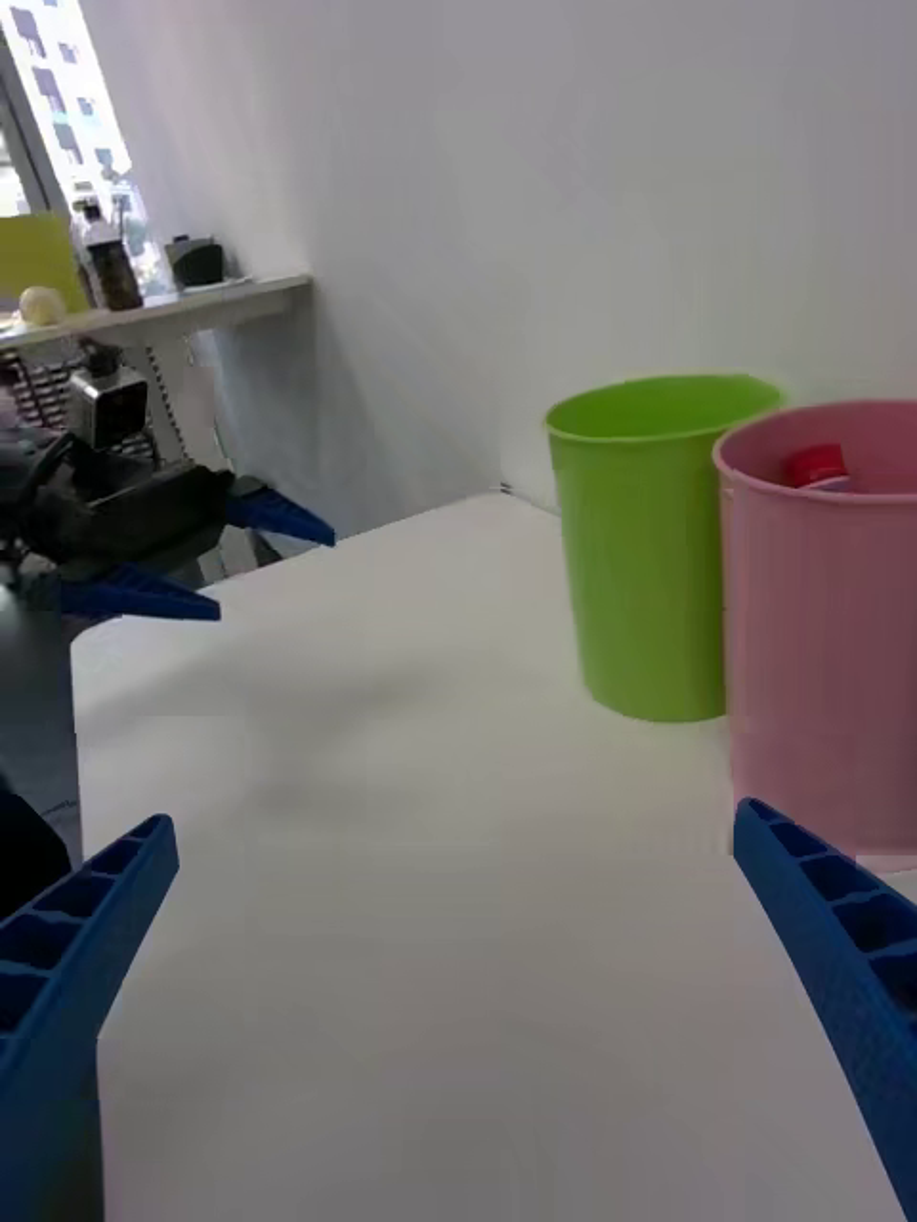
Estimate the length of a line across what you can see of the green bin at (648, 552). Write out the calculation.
Actual size ≈ 26.7 cm
Opposite edges: (663, 377), (663, 720)
Size in the image = 720 − 377 = 343 px
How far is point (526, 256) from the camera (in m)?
0.844
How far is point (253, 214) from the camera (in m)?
1.519
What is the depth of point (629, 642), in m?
0.533
